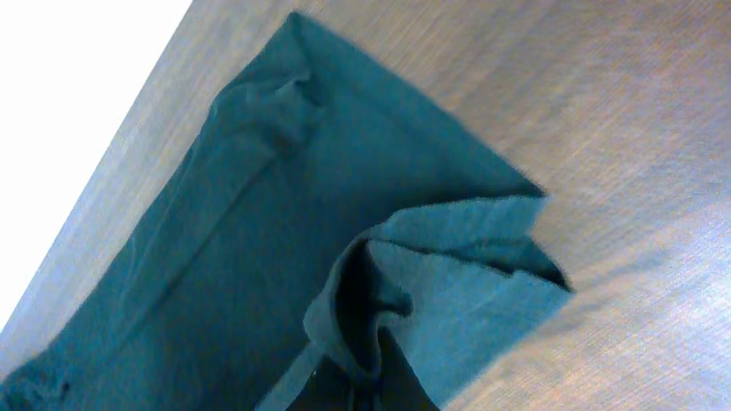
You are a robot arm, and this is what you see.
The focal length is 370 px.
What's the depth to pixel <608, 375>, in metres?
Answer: 0.184
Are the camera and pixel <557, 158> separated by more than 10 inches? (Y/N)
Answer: N
